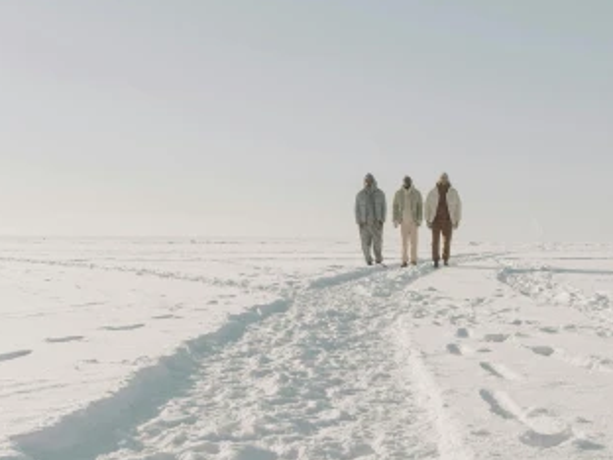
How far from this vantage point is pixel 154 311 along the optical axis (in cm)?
1154

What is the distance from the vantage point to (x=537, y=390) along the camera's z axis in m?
6.18

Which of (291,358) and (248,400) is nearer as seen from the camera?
(248,400)

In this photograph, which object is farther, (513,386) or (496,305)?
(496,305)

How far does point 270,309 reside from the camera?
12.0 metres

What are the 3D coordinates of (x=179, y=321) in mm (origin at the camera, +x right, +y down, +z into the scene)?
(-1368, 1009, 10467)

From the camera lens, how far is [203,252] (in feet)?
94.1

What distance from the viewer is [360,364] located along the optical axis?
7678 mm

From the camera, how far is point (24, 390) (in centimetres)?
639

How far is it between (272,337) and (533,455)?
510 centimetres

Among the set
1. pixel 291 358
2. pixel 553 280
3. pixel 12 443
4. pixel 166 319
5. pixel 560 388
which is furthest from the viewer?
pixel 553 280

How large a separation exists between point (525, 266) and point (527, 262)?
4.98 feet

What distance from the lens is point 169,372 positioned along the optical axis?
7.37 meters

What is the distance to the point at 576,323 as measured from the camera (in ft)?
32.0

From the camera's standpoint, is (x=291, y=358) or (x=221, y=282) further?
(x=221, y=282)

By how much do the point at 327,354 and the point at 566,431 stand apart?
3.53 m

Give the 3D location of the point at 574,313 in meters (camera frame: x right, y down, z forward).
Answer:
(3.17, 1.01, 10.69)

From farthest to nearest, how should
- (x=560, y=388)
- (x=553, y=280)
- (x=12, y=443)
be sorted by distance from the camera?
(x=553, y=280) > (x=560, y=388) > (x=12, y=443)

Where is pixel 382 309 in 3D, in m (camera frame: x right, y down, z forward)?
(0.99, 1.04, 11.95)

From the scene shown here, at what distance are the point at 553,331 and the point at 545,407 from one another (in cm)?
371

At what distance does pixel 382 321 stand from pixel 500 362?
3367mm

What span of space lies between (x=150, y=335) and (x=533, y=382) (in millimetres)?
4166

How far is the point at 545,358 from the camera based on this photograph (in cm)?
750
